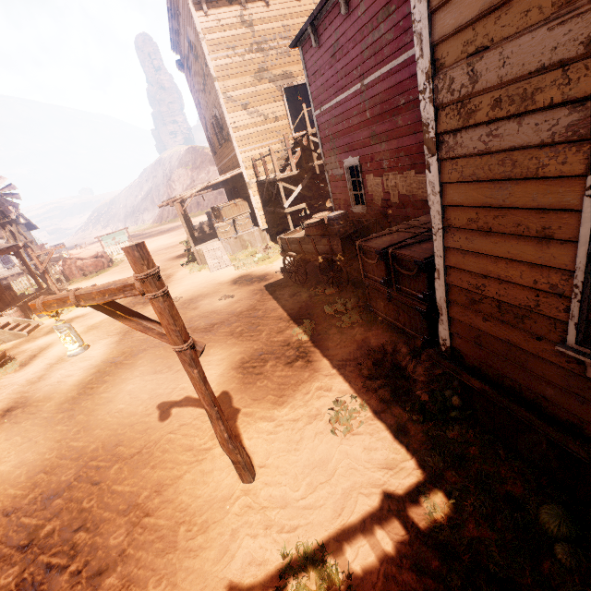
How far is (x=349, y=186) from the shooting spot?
10.0 metres

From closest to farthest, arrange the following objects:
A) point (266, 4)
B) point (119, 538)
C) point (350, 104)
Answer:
point (119, 538) < point (350, 104) < point (266, 4)

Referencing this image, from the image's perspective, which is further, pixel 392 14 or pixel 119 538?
pixel 392 14

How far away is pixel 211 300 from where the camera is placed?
10.9 meters

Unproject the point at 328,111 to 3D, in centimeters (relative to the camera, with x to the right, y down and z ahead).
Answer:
(106, -594, 953)

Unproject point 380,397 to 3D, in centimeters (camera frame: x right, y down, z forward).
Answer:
(127, 152, 440)

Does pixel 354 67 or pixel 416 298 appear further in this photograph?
pixel 354 67

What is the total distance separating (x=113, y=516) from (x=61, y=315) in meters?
14.1

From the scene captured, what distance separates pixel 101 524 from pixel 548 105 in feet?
21.2

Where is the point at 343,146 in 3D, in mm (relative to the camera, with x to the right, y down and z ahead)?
(1533, -4806, 9523)

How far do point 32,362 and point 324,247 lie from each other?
10.7 metres

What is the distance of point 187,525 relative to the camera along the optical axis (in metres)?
3.72

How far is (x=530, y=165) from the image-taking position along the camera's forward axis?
2072 mm

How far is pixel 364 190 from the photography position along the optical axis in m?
9.31

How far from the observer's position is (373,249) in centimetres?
602

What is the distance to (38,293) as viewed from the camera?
16.6m

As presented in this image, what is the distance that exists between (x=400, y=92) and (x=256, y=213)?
1078 cm

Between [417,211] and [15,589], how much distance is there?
946 cm

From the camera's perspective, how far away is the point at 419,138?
6.56m

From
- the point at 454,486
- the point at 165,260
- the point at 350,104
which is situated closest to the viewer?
the point at 454,486

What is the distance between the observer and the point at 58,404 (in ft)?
23.7

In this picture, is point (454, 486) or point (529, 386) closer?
point (529, 386)

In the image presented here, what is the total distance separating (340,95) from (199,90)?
1378 centimetres
